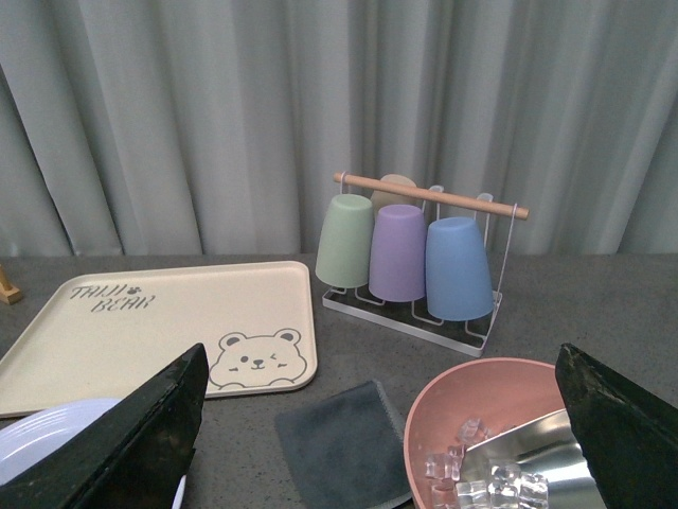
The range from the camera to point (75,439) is 7cm.
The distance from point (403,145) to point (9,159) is 61cm.
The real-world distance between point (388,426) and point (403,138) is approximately 44cm.
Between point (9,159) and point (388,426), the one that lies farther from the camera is point (9,159).
